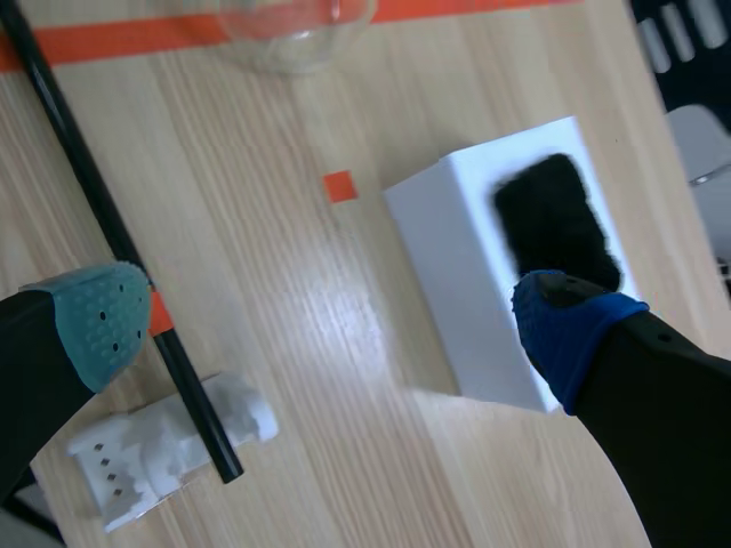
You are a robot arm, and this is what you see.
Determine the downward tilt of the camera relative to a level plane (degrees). 64
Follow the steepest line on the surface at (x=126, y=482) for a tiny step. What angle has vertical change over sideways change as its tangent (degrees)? 50
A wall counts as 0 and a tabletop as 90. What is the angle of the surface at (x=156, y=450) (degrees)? 74
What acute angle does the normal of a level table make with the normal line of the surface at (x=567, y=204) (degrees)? 6
